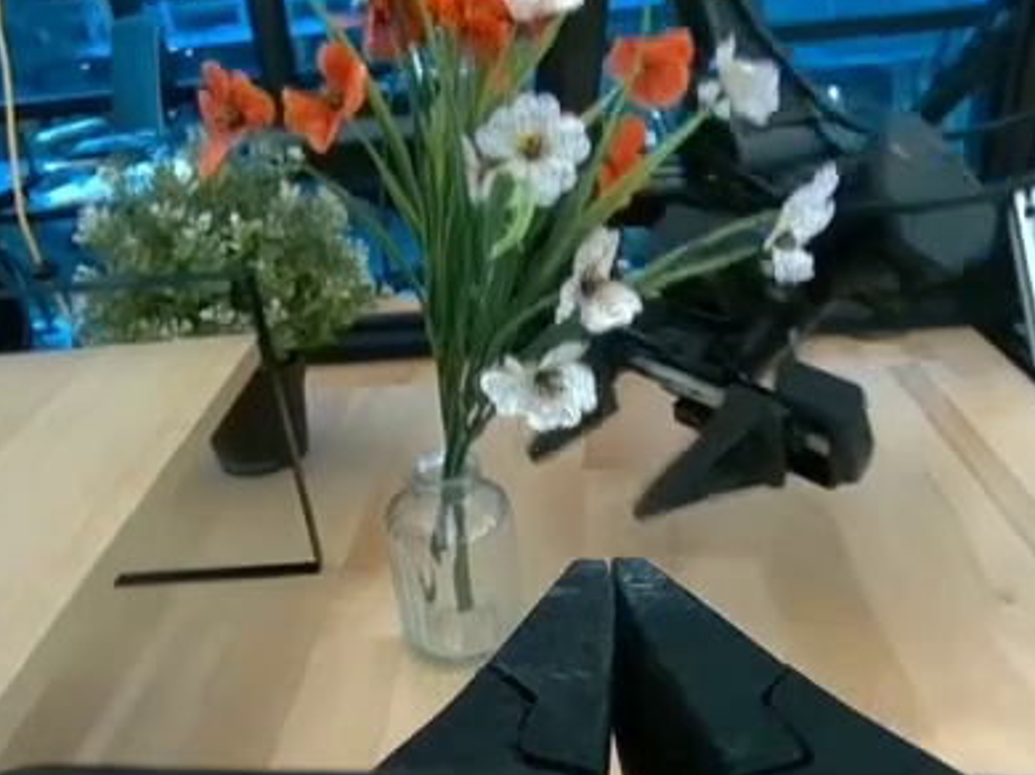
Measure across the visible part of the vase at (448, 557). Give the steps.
Real span ≈ 6.0 cm
Opposite edges: (391, 565), (514, 549)
Span in pixels = √((514 − 391)² + (565 − 549)²) = 124 px
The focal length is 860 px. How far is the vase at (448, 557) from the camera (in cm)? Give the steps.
Distance = focal length × real span / span in pixels = 860 × 6.0 / 124 = 41.6 cm
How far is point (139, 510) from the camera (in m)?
0.298
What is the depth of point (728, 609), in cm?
44.8
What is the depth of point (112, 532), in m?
0.282
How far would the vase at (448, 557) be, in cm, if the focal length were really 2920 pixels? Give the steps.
Distance = focal length × real span / span in pixels = 2920 × 6.0 / 124 = 141.3 cm
